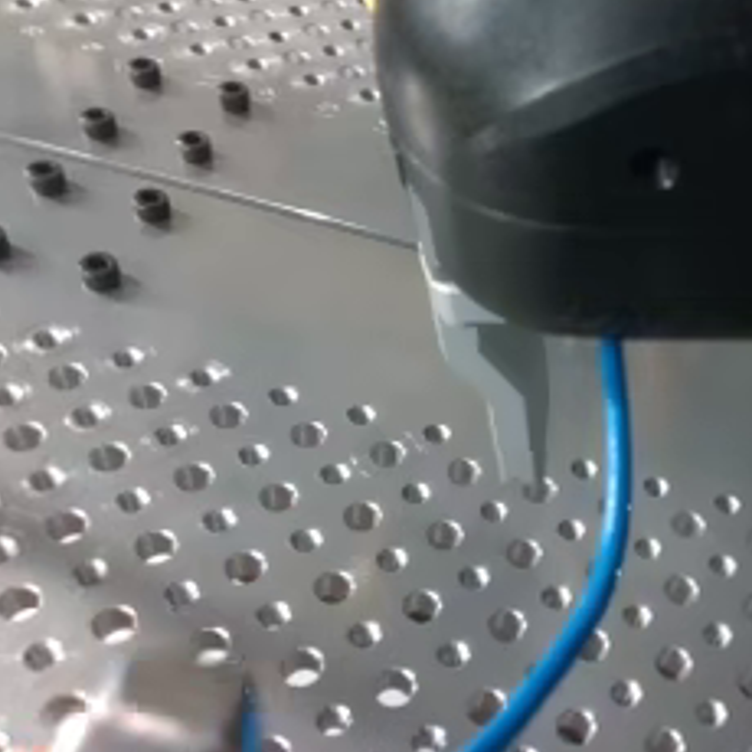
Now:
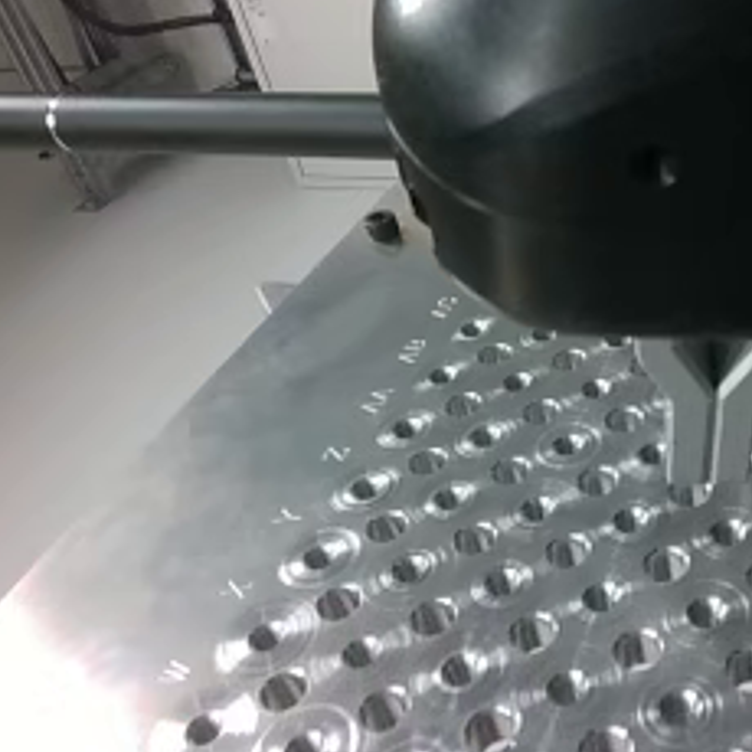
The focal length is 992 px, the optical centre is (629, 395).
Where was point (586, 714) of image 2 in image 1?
out of view
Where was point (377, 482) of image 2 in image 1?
out of view
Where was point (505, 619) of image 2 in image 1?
out of view
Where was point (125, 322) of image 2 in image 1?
out of view
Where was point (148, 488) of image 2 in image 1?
out of view
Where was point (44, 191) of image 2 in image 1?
out of view
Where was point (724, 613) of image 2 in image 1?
out of view
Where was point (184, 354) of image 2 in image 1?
out of view
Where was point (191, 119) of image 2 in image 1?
out of view
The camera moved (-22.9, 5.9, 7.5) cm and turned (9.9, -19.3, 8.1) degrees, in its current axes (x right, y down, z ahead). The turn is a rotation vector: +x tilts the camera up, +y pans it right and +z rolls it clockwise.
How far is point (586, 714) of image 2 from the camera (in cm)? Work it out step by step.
Match in image 1: out of view, so can't triangulate
Estimated depth ≈ 16.6 cm
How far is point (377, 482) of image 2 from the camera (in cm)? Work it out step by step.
Match in image 1: out of view, so can't triangulate
Estimated depth ≈ 21.9 cm
